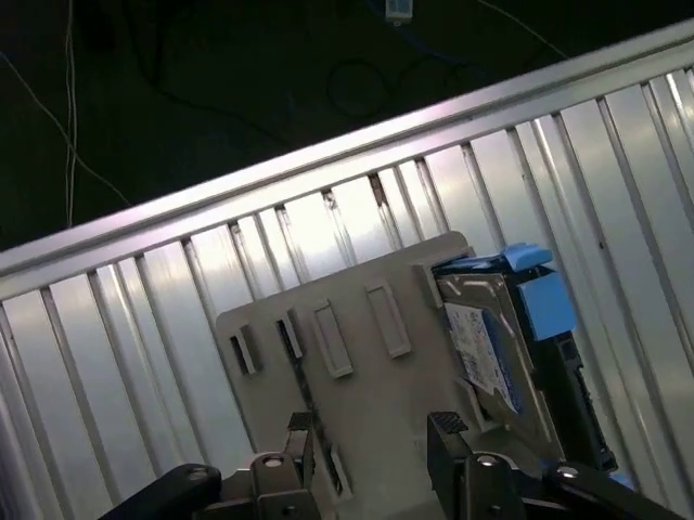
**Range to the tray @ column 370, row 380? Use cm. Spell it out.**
thirty-two centimetres

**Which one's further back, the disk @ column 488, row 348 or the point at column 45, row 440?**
the point at column 45, row 440

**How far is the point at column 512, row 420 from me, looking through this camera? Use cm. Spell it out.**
twenty-three centimetres

